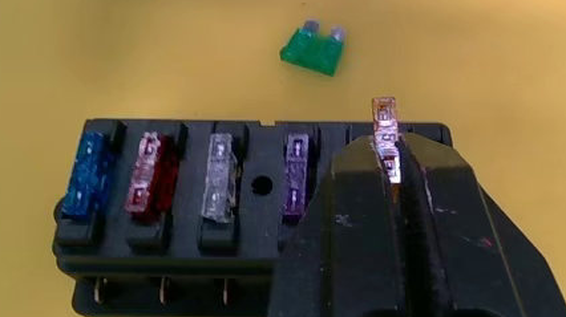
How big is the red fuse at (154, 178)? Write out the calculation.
Real span ≈ 2.0 cm
Edge pixels: (143, 223), (165, 136)
Span in the image = √((165 − 143)² + (223 − 136)²) = 90 px
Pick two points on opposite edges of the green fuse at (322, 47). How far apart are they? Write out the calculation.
Real span ≈ 1.7 cm
Edge pixels: (291, 37), (341, 53)
Span in the image = √((341 − 291)² + (53 − 37)²) = 52 px
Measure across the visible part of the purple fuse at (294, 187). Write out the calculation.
Real span ≈ 2.1 cm
Edge pixels: (293, 223), (298, 134)
Span in the image = √((298 − 293)² + (223 − 134)²) = 89 px
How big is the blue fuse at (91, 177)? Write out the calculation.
Real span ≈ 2.1 cm
Edge pixels: (79, 222), (103, 134)
Span in the image = √((103 − 79)² + (222 − 134)²) = 91 px
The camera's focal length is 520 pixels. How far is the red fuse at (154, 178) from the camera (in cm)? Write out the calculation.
Depth = focal length × real span / span in the image = 520 × 2.0 / 90 = 11.6 cm
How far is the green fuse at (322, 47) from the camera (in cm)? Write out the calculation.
Depth = focal length × real span / span in the image = 520 × 1.7 / 52 = 17.0 cm
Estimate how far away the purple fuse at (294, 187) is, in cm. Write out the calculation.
Depth = focal length × real span / span in the image = 520 × 2.1 / 89 = 12.3 cm
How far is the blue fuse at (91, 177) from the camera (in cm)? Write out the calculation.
Depth = focal length × real span / span in the image = 520 × 2.1 / 91 = 12.0 cm
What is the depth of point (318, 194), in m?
0.077
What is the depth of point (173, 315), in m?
0.124
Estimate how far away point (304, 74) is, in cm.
16.6
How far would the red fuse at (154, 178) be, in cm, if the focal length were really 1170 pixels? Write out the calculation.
Depth = focal length × real span / span in the image = 1170 × 2.0 / 90 = 26.0 cm
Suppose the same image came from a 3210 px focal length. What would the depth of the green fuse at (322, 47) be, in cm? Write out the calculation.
Depth = focal length × real span / span in the image = 3210 × 1.7 / 52 = 104.9 cm
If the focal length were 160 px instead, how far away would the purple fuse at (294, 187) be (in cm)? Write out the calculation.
Depth = focal length × real span / span in the image = 160 × 2.1 / 89 = 3.8 cm
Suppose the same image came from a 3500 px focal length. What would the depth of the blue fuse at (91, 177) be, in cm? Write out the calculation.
Depth = focal length × real span / span in the image = 3500 × 2.1 / 91 = 80.8 cm
